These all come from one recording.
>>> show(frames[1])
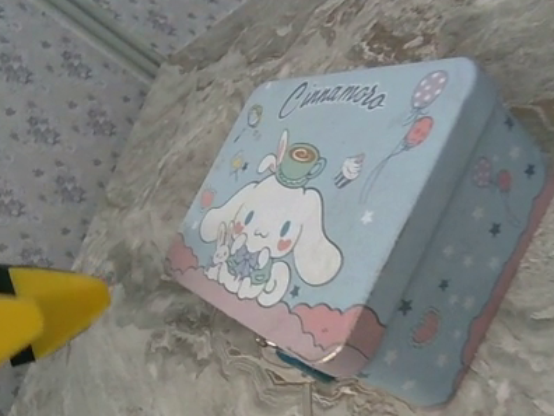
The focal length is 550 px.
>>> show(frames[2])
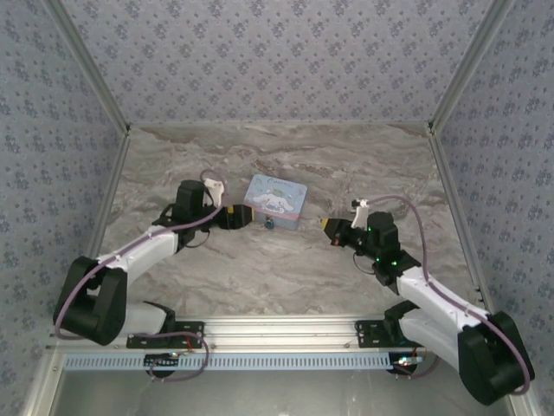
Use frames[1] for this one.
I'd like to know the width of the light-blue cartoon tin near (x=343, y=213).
5.1 inches.
